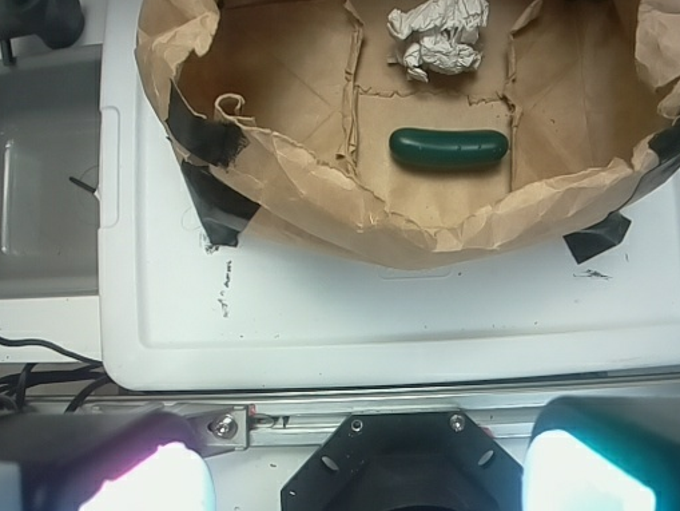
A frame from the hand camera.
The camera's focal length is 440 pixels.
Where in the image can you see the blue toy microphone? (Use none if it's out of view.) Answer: none
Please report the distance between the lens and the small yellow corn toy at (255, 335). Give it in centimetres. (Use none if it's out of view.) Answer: none
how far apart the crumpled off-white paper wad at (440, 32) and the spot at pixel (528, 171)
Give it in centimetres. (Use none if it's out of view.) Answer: About 11 centimeters
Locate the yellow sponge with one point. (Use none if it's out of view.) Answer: none
